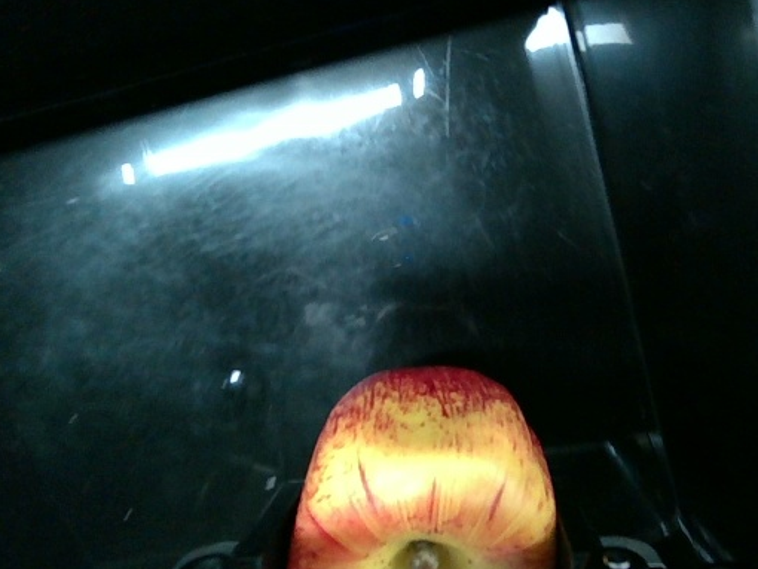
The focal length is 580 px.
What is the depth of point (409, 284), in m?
0.211
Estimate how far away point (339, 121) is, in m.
0.200
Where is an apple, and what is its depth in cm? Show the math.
Position in the image: (425, 529)
Edges: (300, 502), (553, 502)
Span in the image = 553 - 300 = 253 px
Physical span ~ 5.6 cm
Distance = focal length * physical span / span in the image = 580 * 5.6 / 253 = 12.8 cm
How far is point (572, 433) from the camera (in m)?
0.223
